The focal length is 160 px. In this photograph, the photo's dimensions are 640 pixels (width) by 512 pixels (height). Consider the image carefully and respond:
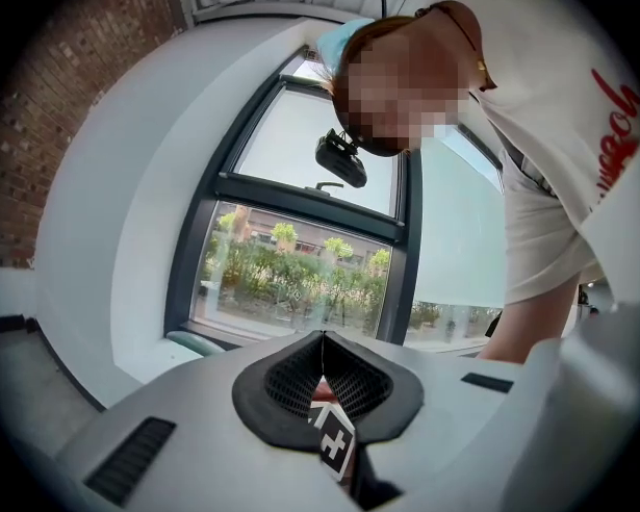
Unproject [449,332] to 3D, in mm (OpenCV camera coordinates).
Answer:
(835, 500, 789)

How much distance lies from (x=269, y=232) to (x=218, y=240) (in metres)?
0.24

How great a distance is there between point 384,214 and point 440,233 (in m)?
0.45

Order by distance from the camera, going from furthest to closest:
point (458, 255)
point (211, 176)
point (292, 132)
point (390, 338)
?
point (458, 255), point (292, 132), point (390, 338), point (211, 176)

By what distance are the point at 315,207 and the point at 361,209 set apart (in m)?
0.20

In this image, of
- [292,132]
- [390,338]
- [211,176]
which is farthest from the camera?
[292,132]

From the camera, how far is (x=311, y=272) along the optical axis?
68.9cm

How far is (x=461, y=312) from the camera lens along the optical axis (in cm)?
81.4

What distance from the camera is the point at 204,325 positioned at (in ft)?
1.88

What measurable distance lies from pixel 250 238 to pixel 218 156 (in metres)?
0.38

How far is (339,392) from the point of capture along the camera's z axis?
79 mm

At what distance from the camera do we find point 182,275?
19.25 inches

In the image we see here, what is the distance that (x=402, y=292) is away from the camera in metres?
0.61

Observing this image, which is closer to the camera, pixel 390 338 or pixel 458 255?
pixel 390 338

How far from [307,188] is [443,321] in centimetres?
108.4

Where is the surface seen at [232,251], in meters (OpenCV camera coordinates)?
(-0.384, -0.020, 0.639)

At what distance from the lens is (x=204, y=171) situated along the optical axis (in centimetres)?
50.5

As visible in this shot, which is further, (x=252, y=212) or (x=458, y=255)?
(x=458, y=255)

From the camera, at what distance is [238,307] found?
628mm

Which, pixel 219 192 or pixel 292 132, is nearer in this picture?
pixel 219 192

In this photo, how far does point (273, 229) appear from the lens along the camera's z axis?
2.206ft

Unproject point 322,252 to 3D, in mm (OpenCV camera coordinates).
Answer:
(9, -16, 702)

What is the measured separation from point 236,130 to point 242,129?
0.04 m
